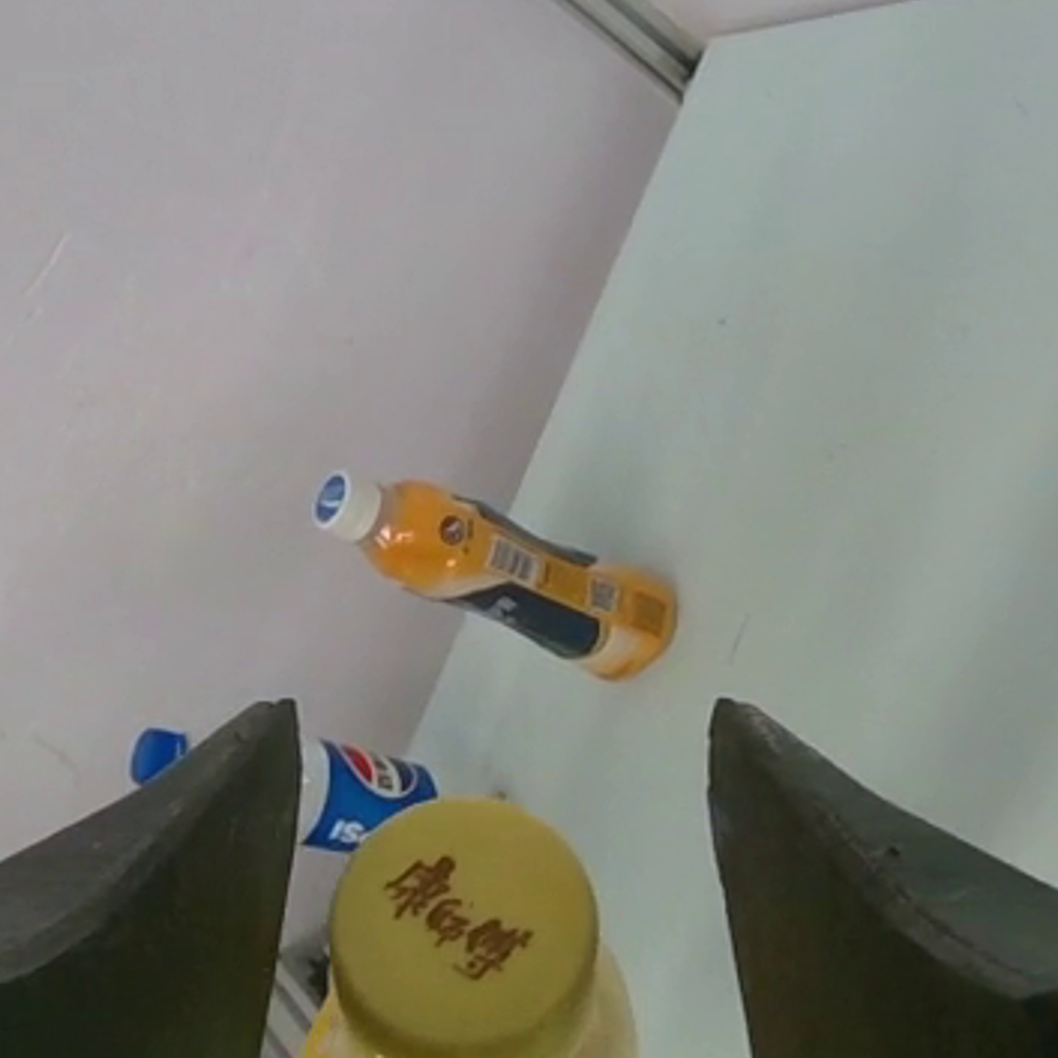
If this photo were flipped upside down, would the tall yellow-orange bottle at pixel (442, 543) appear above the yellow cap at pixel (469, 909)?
No.

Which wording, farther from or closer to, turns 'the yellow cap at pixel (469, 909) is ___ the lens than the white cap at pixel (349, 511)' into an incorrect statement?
Farther from.

